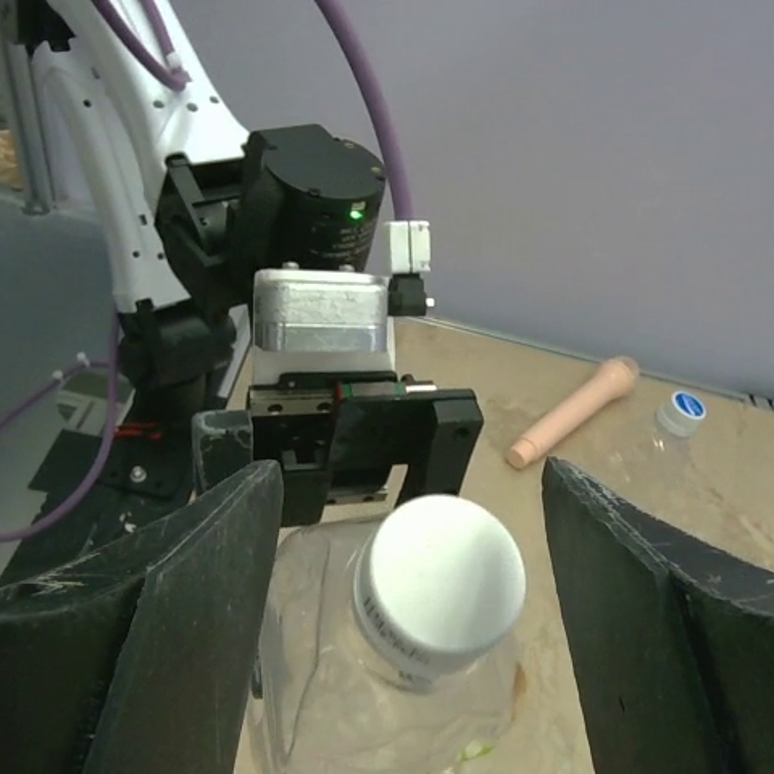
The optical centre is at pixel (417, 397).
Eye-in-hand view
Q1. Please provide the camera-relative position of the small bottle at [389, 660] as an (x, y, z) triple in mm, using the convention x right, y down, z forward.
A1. [-7, 61, 148]

